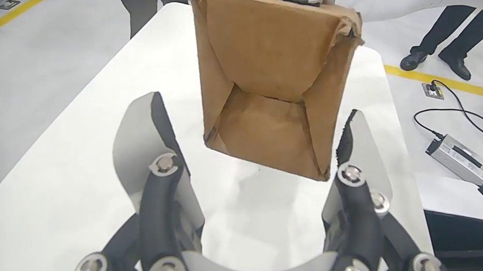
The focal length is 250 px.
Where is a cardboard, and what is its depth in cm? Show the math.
Position in the image: (273, 59)
Endpoints: (198, 60), (341, 96)
Apparent size = √((341 - 198)² + (96 - 60)²) = 147 px
Actual size ≈ 6.9 cm
Depth = focal length × actual size / apparent size = 250 × 6.9 / 147 = 11.7 cm
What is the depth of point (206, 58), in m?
0.12
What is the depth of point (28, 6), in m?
1.64
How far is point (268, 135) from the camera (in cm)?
13.3
